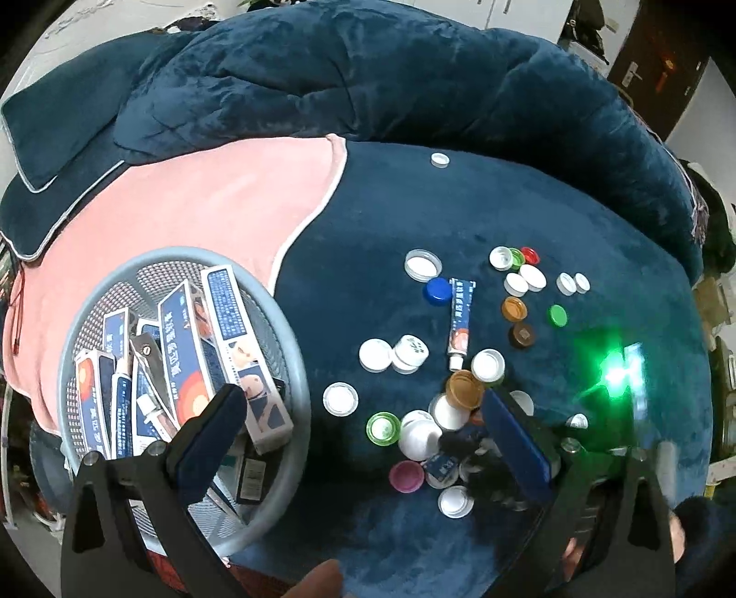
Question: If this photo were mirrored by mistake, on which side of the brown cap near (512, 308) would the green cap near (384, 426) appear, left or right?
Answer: right

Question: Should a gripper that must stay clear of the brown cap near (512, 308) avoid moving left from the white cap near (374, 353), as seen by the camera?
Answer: no

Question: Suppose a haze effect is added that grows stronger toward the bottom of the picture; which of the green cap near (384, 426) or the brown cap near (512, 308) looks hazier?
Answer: the green cap

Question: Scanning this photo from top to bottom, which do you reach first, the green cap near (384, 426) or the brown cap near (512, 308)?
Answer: the brown cap

